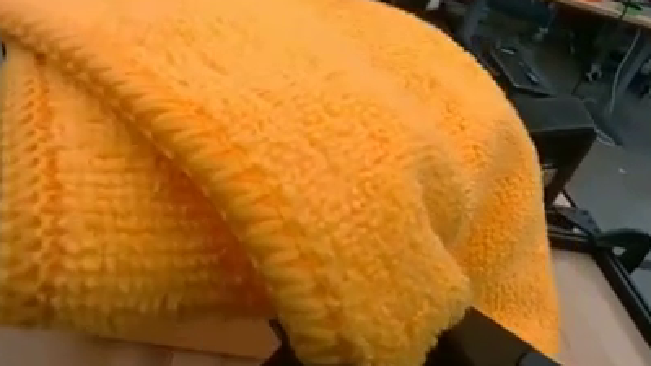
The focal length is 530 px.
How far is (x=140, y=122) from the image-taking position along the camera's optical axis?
77 mm

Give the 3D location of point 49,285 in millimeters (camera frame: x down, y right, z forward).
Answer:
(14, -37, 71)

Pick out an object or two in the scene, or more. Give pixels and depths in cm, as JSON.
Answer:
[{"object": "broad sheet", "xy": [235, 155], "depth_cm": 7.4}]

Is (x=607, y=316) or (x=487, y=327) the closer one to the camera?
(x=487, y=327)

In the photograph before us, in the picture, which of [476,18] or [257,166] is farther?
[476,18]

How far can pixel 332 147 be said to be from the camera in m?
0.078

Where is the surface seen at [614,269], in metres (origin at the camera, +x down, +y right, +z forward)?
(0.115, 0.385, 0.688)

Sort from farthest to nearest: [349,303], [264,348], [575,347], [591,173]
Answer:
[591,173]
[575,347]
[264,348]
[349,303]

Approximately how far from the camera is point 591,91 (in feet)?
11.727

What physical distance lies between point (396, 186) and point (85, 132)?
0.047 m

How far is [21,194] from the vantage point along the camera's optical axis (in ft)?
0.241

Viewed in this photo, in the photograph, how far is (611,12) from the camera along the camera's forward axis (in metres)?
2.742

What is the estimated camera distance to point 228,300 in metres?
0.079

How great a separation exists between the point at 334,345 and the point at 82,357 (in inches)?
16.65

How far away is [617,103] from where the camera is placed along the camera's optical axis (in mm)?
3645

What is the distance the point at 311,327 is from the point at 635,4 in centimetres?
353.4

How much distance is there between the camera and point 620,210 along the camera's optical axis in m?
2.532

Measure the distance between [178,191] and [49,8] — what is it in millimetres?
37
